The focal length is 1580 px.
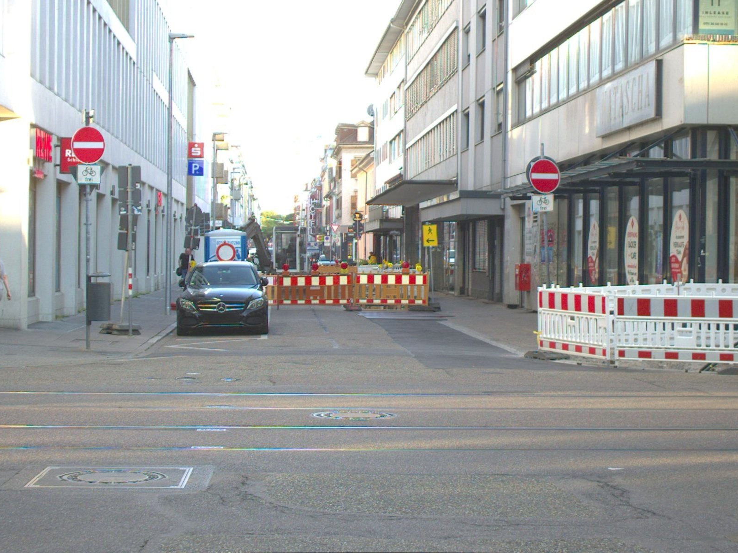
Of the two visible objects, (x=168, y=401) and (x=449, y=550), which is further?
(x=168, y=401)

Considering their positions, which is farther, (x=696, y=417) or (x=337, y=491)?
(x=696, y=417)

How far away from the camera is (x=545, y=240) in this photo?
41.1 metres

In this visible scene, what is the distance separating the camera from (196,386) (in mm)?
19343

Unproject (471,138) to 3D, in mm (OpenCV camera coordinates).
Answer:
(3888, -5215, 60088)

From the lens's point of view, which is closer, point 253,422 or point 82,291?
point 253,422

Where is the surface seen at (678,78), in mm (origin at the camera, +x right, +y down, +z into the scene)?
(5381, -3428, 27523)

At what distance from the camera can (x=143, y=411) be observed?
51.3 feet

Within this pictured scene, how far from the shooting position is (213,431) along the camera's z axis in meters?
14.1

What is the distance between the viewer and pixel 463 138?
205 ft

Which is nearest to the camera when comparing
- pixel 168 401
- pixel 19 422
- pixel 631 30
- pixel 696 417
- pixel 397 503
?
pixel 397 503

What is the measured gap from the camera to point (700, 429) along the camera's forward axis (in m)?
14.6

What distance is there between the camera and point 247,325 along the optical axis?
30261 mm

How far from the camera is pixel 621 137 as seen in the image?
31.4 meters

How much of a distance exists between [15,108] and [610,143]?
41.9 feet

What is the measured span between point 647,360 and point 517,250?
23.6 m

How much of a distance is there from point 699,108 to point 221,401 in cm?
1207

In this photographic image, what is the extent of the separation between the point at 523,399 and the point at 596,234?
19256mm

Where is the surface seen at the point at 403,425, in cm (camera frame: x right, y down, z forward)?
(32, 136, 1457)

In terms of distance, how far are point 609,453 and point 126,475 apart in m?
4.01

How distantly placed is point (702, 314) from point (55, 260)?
50.6 feet

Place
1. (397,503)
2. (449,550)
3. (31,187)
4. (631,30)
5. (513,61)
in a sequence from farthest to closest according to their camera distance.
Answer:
(513,61)
(631,30)
(31,187)
(397,503)
(449,550)

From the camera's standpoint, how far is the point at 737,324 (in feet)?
71.1
